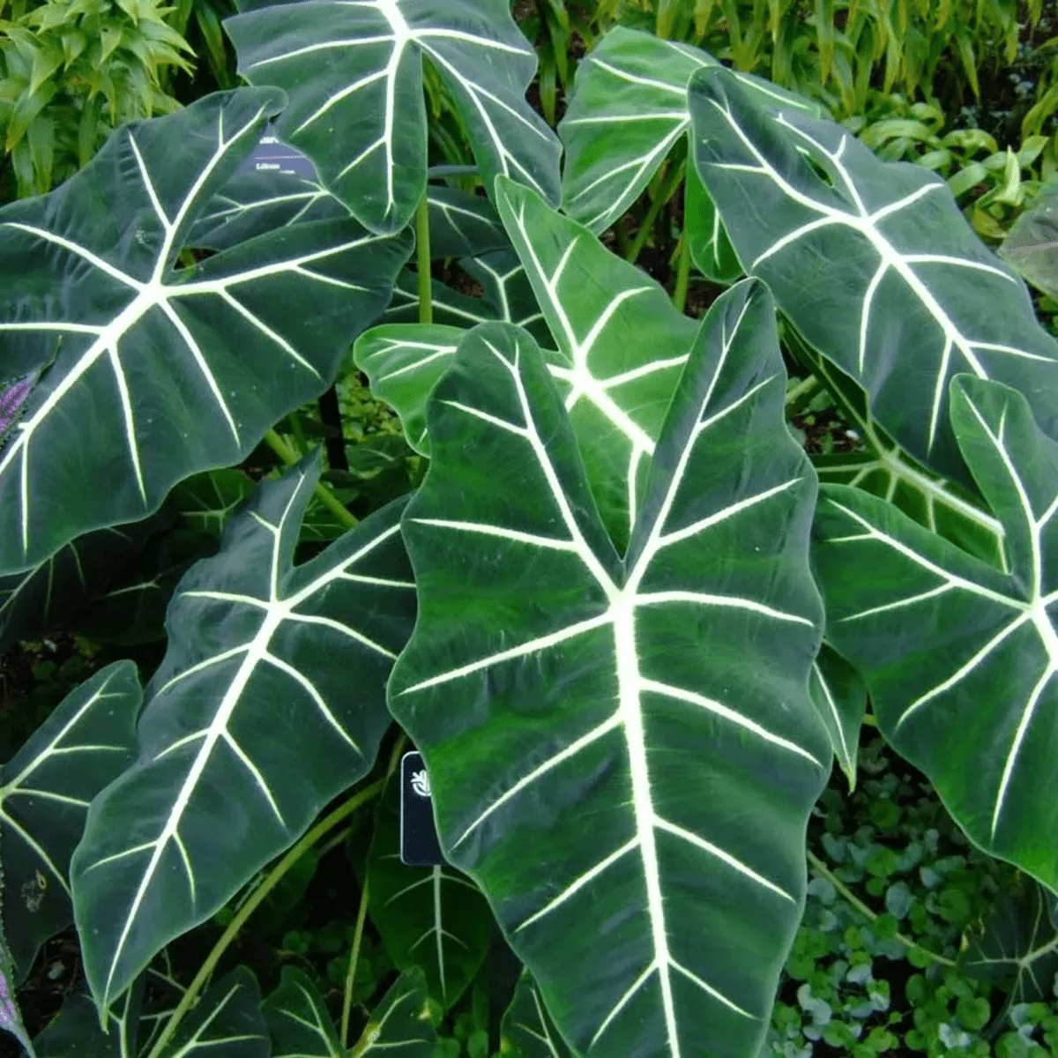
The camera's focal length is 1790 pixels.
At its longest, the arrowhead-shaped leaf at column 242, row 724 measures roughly 356 mm.
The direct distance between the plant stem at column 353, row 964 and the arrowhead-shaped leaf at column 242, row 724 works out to 299 mm.
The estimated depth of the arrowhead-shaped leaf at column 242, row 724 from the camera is 1101 mm.
